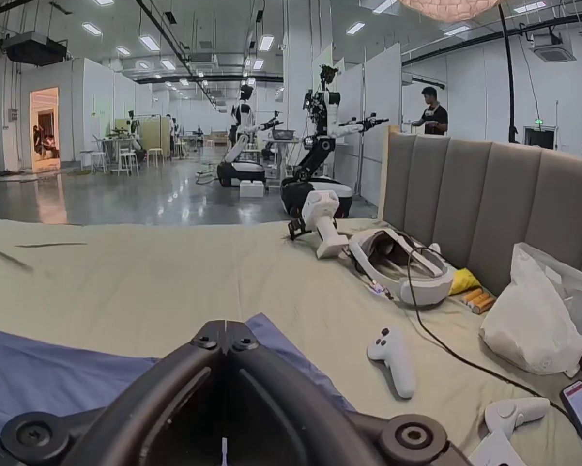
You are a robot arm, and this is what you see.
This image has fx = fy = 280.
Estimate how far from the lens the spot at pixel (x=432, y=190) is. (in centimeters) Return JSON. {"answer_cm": 79.6}
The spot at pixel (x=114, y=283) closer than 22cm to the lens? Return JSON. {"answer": false}
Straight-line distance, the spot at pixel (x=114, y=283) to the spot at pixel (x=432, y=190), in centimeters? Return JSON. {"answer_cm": 90.7}
